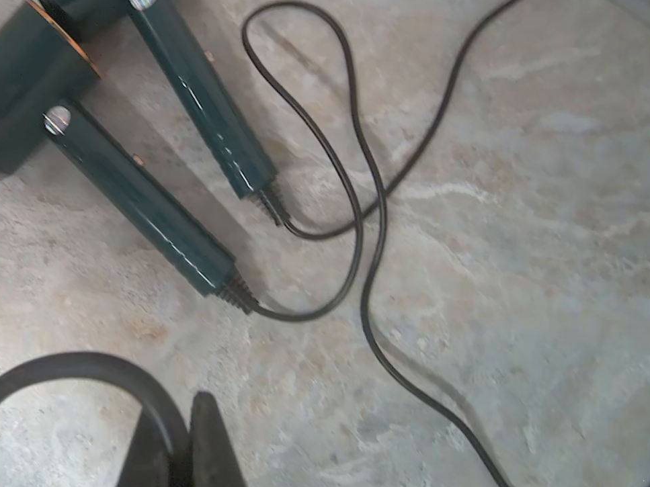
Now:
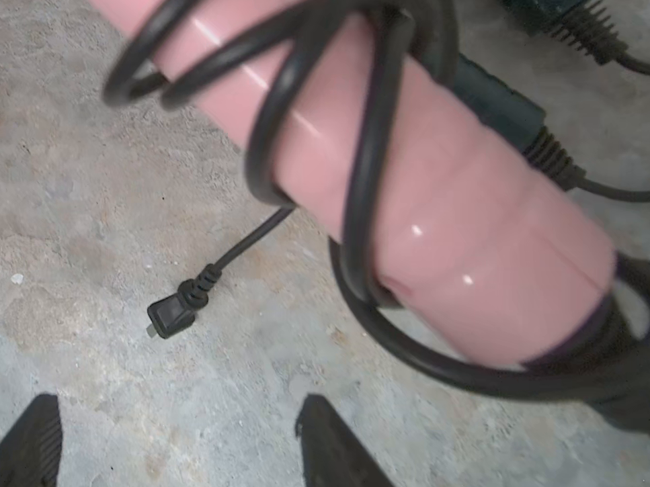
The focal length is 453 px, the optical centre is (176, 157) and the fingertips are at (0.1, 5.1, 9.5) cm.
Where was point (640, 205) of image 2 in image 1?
[295, 323]
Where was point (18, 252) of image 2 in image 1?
out of view
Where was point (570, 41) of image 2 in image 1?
[262, 208]
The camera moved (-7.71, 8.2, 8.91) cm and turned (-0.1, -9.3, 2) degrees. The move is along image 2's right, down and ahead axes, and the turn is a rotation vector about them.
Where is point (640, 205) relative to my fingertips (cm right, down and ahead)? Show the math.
In image 1: (295, 323)
Lens distortion: small
With the camera's turn undone = (295, 323) rotated by (0.1, 9.3, -2) degrees = (384, 326)
Parallax in x = 384 - 640 = -256 px
Pixels from centre = 384 - 176 = 208 px
Depth = (focal length * move right - pixels from centre * move ahead) / parallax = (453 * (-7.71) - 208 * 8.91) / (-256) = (-3492.63 - 1853.28) / (-256) = -5345.91 / (-256) = 20.9 cm
Right of the camera ≈ 21.5 cm
Down from the camera ≈ 2.0 cm
From the fingertips = (right, down, depth) - fingertips = (21.5, 2.0, 20.9) - (0.1, 5.1, 9.5) = (21.4, -3.1, 11.4) cm
Between the fingers? no
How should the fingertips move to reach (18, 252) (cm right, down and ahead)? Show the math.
In image 1: out of view, so can't triangulate
Estimated depth ≈ 31.2 cm
Right of the camera ≈ -10.8 cm
Down from the camera ≈ 6.1 cm
From the fingertips = (right, down, depth) - fingertips = (-10.8, 6.1, 31.2) - (0.1, 5.1, 9.5) = (-10.9, 1.0, 21.7) cm
Between the fingers? no
